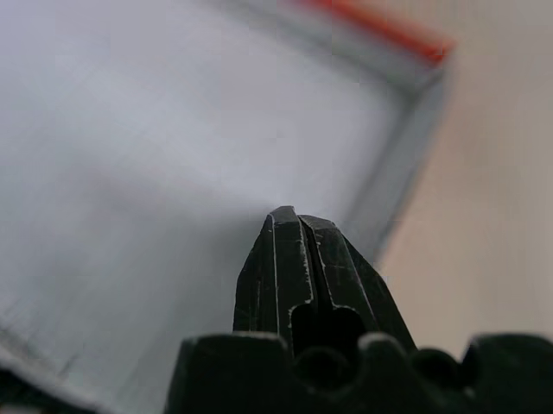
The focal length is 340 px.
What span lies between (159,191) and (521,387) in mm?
106

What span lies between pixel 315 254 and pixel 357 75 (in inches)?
3.39

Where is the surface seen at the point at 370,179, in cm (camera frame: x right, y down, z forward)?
(3.5, -0.9, 12.3)

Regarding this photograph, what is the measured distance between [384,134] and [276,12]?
6.1cm

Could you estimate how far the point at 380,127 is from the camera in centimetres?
12.7

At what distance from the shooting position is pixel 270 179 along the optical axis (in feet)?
0.39

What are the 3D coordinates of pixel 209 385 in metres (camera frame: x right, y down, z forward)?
(-0.009, 0.025, 0.048)

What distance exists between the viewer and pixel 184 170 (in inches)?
4.63

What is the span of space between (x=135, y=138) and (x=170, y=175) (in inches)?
0.72

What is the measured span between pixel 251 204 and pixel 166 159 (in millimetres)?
33

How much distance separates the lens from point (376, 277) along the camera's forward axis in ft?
0.22

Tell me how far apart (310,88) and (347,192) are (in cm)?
4.2

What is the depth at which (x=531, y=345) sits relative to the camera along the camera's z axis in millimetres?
54

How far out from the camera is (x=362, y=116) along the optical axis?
127 mm

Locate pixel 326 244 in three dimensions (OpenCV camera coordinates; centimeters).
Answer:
(1.1, 0.8, 7.2)

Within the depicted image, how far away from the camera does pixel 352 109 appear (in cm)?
12.8

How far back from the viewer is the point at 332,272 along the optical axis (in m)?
0.07

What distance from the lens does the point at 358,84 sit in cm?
12.8
